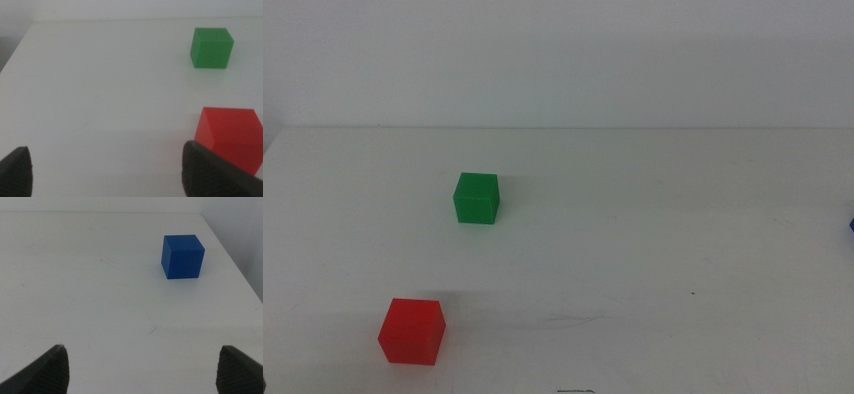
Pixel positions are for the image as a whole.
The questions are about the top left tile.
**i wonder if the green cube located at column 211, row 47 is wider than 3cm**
Yes

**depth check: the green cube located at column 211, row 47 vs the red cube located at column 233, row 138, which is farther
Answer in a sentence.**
Measured from the camera, the farther of the green cube located at column 211, row 47 and the red cube located at column 233, row 138 is the green cube.

